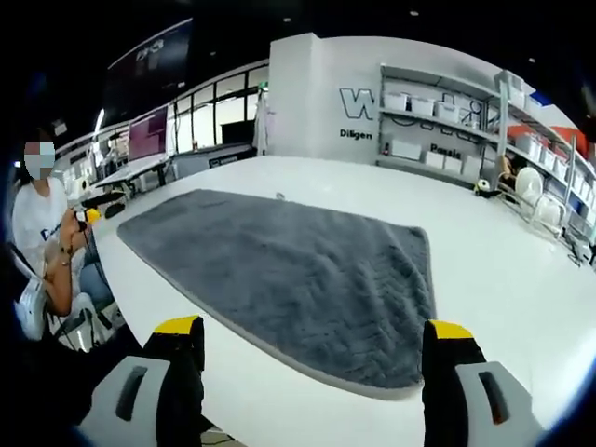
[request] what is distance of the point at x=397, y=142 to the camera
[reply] 201.4 cm
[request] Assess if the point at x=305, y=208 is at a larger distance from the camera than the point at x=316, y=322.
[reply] yes
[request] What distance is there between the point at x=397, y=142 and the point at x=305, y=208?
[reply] 215.2 cm
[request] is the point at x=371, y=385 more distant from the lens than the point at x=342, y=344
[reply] no
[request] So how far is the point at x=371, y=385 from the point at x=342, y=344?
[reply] 5.2 cm
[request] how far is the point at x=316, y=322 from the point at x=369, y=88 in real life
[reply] 290.8 cm
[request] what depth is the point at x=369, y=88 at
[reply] 206.3 cm
